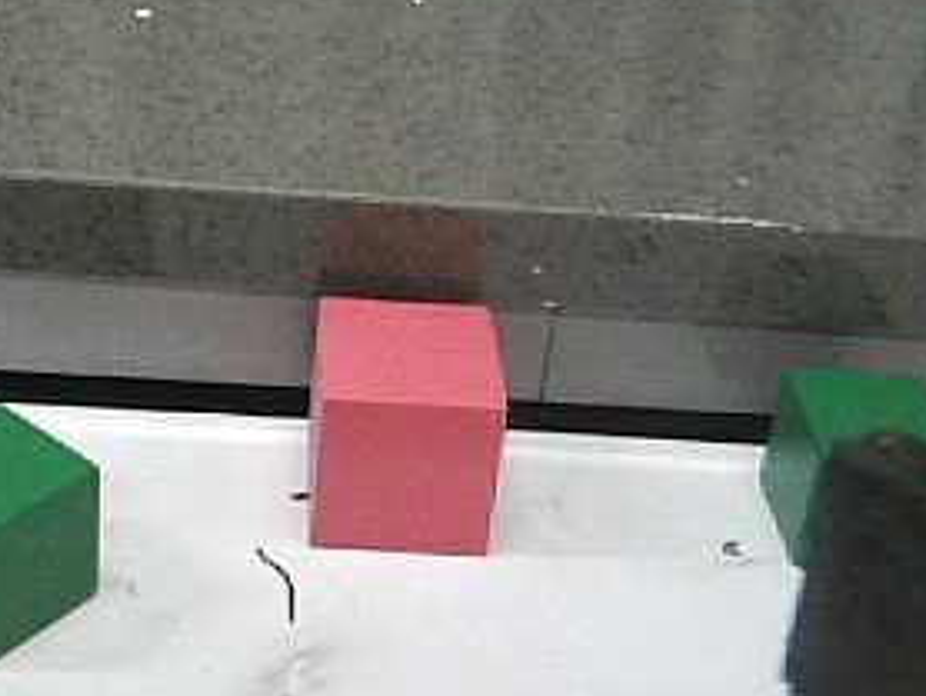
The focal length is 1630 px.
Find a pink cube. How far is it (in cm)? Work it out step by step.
Location: (408, 417)
Endpoints: (399, 547), (415, 304)
Size in pixels = √((415 - 399)² + (547 - 304)²) = 244 px
Actual size ≈ 8.0 cm
Distance = focal length · actual size / size in pixels = 1630 · 8.0 / 244 = 53.4 cm
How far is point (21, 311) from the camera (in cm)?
58.9
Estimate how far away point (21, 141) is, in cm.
57.9
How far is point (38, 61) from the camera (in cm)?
64.1
